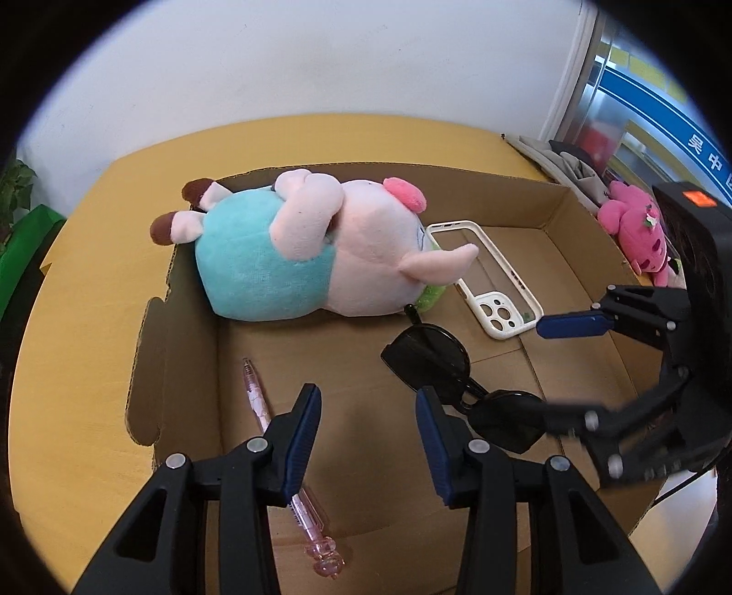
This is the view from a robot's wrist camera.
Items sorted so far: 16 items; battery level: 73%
Which sits closer to the camera, the pink pig plush seen at x=315, y=247 or the white phone case seen at x=485, y=279, in this frame? Answer in JSON. -> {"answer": "pink pig plush"}
Find the distance between the open cardboard box seen at x=562, y=204 and the camera. Give it in centimetres. Answer in JSON. -> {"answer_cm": 30.2}
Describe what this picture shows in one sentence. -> A cardboard box on a yellowish table holds a pink and blue plush toy, a pink pen, black sunglasses and a white phone case, with black gripper parts in the foreground.
Estimate the camera's range to the pink pen seen at x=261, y=403. Give it in centimetres. Answer in JSON. -> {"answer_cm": 17.1}
Find the distance between point x=591, y=363 and the camera. Give it in centimetres. Answer in JSON. -> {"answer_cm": 23.1}
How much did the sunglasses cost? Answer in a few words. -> Can't tell from the photo.
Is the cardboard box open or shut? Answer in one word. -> Open
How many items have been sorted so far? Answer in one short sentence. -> 16 items have been sorted so far.
